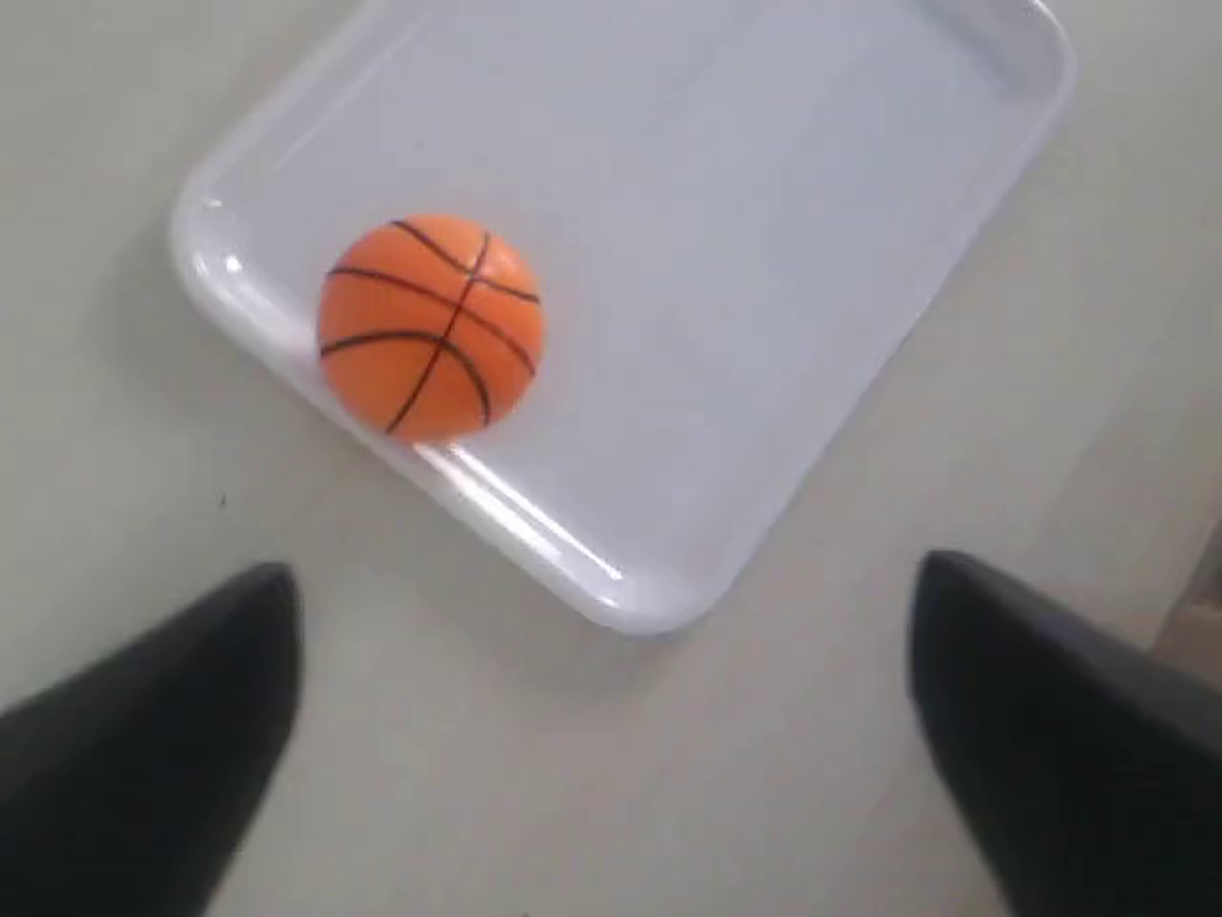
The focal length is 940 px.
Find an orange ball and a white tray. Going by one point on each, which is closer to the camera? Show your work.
Orange ball: pixel (430, 327), depth ≈ 23.4 cm
White tray: pixel (802, 230), depth ≈ 30.7 cm
Depths: 23.4 < 30.7
Closer: orange ball
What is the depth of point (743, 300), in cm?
30.0
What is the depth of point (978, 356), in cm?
30.9
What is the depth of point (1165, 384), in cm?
31.6
